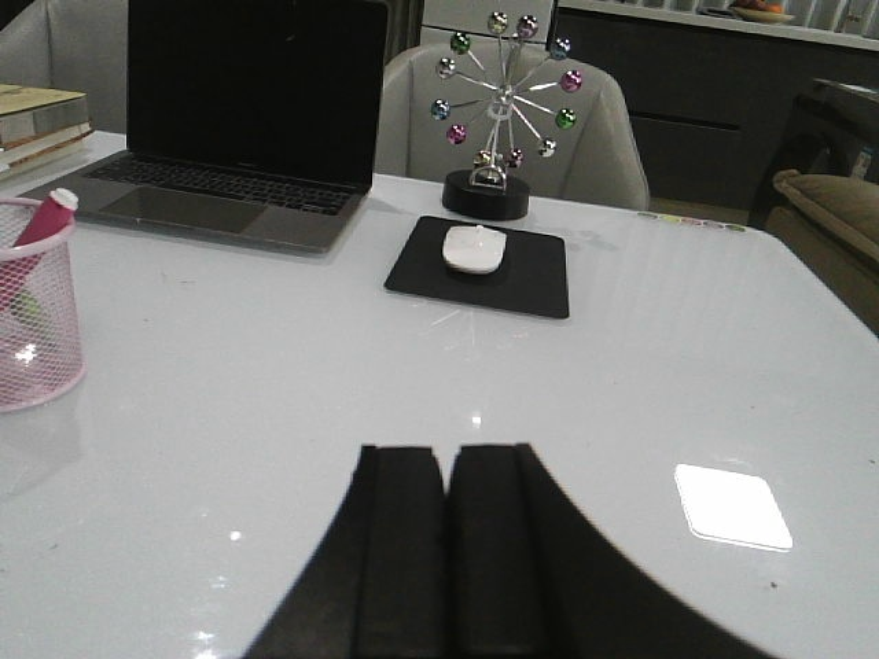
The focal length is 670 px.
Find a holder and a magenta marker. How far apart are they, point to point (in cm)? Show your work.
Holder: at (35, 321), depth ≈ 37.8 cm
Magenta marker: at (40, 224), depth ≈ 37.8 cm
Gap across the image ≈ 5.4 cm
Depth gap = 37.8 - 37.8 = 0.0 cm
Straight-line distance = √(gap across the image² + depth gap²) = √(5.4² + 0.0²) = 5.4 cm
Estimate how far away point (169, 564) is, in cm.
31.1
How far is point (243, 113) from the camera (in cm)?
80.0
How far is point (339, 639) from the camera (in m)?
0.07
